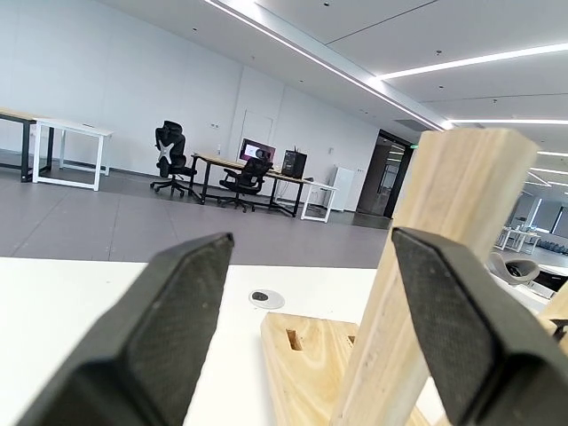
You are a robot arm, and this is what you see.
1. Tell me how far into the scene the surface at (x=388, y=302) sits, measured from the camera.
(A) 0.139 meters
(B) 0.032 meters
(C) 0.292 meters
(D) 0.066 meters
A
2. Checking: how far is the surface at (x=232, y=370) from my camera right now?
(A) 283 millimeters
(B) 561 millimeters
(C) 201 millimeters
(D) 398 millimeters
A
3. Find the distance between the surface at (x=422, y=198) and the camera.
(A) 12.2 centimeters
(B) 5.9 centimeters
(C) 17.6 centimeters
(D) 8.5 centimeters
A
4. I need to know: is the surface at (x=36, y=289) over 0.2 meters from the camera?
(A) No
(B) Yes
B
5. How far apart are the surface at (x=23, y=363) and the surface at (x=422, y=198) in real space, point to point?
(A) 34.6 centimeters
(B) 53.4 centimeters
A
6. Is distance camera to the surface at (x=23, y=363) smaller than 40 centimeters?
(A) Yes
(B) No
A
